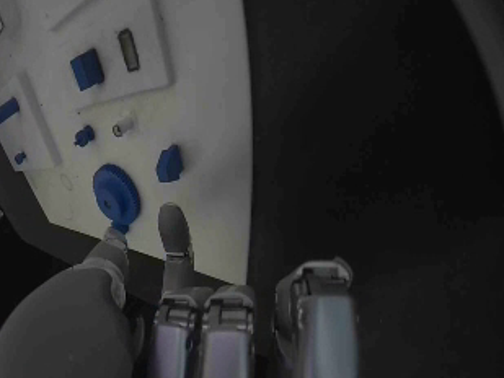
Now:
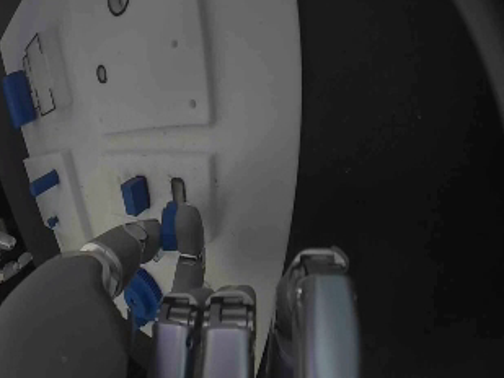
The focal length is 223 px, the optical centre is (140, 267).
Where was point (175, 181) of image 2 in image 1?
[122, 35]
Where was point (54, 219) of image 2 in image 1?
[21, 155]
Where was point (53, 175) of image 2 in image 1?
[12, 103]
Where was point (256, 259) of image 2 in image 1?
[219, 86]
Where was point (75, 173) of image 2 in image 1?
[33, 92]
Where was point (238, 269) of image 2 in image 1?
[203, 107]
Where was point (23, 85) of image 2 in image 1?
out of view
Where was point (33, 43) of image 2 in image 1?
out of view
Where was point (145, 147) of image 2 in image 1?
[91, 21]
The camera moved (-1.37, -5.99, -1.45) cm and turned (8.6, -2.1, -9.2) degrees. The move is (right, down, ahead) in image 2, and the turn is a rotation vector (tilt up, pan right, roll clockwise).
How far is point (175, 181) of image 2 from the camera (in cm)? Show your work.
Match in image 1: (122, 35)
Lens distortion: too large to triangulate
Depth by eye ≈ 15.4 cm
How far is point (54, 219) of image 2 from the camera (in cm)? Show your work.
Match in image 1: (21, 155)
Lens distortion: too large to triangulate
Depth by eye ≈ 33.6 cm
